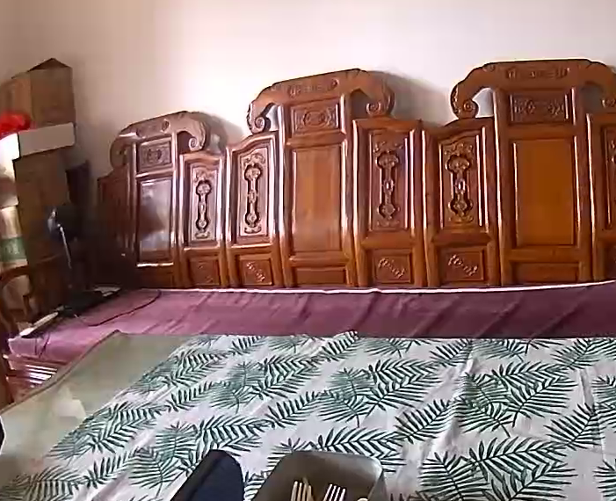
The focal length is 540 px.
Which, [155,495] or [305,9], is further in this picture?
[305,9]

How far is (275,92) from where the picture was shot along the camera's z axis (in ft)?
5.875

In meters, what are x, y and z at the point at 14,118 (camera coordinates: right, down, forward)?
(-1.275, -0.565, 2.006)

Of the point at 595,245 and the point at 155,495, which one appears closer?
the point at 155,495

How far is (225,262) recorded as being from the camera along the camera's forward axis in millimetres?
1917

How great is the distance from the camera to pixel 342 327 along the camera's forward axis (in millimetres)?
1355

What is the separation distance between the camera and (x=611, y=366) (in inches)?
28.24

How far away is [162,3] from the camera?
77.30 inches

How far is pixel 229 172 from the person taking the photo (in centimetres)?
191.1

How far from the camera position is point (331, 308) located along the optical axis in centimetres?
150.1

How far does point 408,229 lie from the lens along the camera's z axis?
1609mm

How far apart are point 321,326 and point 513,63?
92.3 centimetres

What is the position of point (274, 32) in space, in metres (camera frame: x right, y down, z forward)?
(-0.150, -0.746, 1.780)

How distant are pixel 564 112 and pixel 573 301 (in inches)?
21.84

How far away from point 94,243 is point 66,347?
0.728 metres

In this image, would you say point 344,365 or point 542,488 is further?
point 344,365

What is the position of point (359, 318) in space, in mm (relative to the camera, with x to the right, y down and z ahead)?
(132, 174, 1379)

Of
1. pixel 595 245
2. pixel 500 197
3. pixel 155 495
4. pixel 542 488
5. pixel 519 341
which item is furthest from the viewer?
pixel 500 197

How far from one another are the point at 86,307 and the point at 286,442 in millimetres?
1473

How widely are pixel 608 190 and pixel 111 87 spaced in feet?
6.411

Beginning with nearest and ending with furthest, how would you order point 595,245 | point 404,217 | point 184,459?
point 184,459 < point 595,245 < point 404,217

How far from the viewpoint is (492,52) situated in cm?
148.2

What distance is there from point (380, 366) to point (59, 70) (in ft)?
6.893
